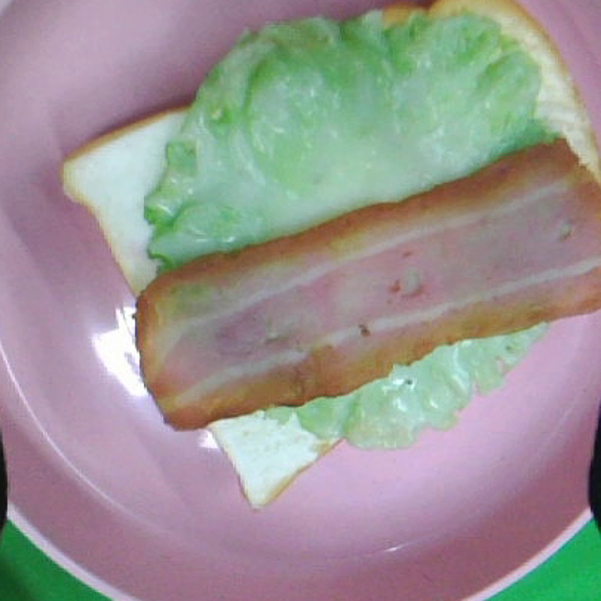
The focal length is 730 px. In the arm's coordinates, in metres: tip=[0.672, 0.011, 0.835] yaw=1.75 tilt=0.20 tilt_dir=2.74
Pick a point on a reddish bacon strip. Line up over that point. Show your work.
Reddish bacon strip: pixel (306, 315)
Where the gripper would land: (262, 325)
Gap right in the image ≈ 0.012 m
Gap up in the image ≈ 0.002 m
Image right, in the arm's axes = (cos(yaw), sin(yaw)) = (cos(1.75), sin(1.75)) = (-0.178, 0.984)
Image up, in the arm's axes = (-sin(yaw), cos(yaw)) = (-0.984, -0.178)
Move = gap right × image right + gap up × image up = 0.012 × (-0.178, 0.984) + 0.002 × (-0.984, -0.178) = (-0.004, 0.011) m
Target = tip + move = (0.672, 0.011) + (-0.004, 0.011) = (0.668, 0.022) m
Length of the move = √((-0.004)² + 0.011²) = 0.012 m
Lined up already (within 0.02 m)? 0.012 < 0.02, so yes
